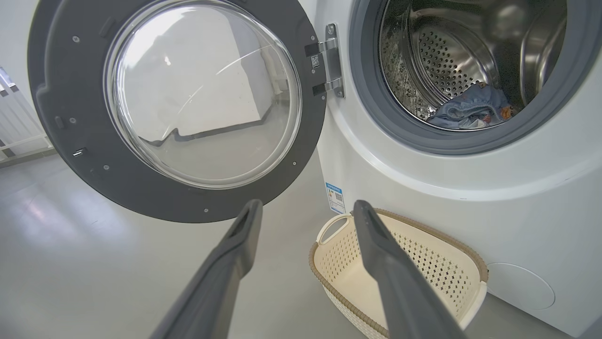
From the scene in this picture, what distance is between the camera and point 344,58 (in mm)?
435

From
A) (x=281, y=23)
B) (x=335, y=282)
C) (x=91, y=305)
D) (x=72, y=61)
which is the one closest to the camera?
(x=72, y=61)

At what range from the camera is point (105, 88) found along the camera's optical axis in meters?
0.294

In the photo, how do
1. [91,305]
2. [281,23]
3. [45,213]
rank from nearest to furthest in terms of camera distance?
[281,23] → [91,305] → [45,213]

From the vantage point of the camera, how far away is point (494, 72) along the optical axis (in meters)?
0.542

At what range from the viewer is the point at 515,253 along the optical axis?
0.350m

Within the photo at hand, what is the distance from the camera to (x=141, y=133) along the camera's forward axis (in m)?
0.322

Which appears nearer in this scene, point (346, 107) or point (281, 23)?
point (281, 23)

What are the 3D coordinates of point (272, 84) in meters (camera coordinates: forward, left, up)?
(0.380, 0.047, 0.141)

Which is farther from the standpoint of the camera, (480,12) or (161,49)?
(480,12)

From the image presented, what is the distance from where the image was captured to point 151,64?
300 millimetres

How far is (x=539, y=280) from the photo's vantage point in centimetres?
33.9

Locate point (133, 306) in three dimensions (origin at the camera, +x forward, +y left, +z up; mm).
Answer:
(581, 435, -357)

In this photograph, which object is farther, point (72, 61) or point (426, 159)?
point (426, 159)

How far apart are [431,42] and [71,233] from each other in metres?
1.475

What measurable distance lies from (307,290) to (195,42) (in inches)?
21.13

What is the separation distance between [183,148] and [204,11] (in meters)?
0.196

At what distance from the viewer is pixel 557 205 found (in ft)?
0.915

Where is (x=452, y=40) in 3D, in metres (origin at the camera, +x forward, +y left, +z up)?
(0.558, -0.376, 0.321)

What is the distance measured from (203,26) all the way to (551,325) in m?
0.720

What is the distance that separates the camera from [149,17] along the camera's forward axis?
11.22 inches

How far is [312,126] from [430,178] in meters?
0.242

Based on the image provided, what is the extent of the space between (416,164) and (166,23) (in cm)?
45.5
